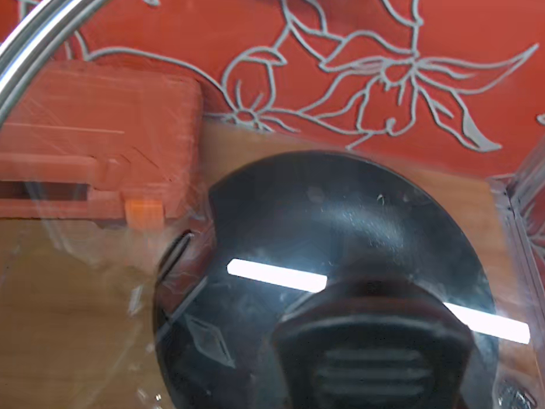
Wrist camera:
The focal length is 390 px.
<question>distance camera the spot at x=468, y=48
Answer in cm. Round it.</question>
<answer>46 centimetres</answer>
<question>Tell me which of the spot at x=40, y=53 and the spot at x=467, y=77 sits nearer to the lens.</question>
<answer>the spot at x=40, y=53</answer>
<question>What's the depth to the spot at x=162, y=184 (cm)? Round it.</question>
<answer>45 centimetres</answer>
